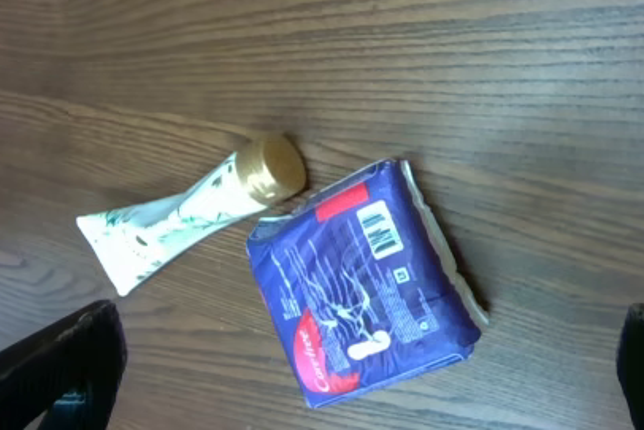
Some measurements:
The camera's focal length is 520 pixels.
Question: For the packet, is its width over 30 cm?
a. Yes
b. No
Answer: b. No

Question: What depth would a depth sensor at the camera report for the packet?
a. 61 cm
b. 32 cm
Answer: b. 32 cm

